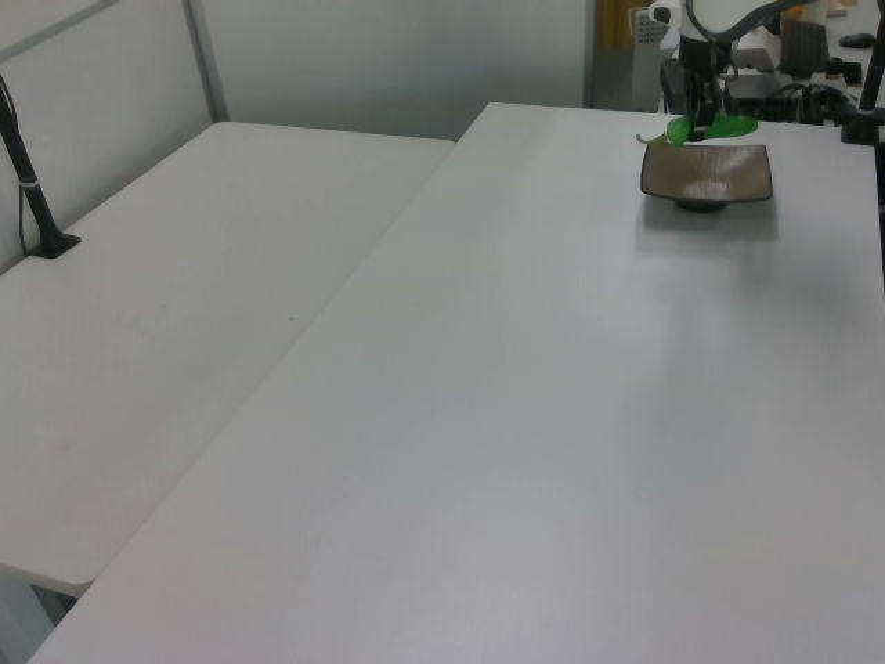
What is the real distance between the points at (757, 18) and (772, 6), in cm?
2.7
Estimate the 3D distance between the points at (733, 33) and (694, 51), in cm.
16.7
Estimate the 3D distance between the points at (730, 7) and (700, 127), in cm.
30.2
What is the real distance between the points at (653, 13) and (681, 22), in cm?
5.4
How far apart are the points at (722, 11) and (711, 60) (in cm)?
18.9
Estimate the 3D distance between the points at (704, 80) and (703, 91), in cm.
1.7
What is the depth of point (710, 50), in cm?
125.1
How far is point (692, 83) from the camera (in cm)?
130.1
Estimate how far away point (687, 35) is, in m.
1.235
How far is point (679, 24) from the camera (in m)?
1.239
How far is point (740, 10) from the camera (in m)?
1.055
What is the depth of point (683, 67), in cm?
128.2
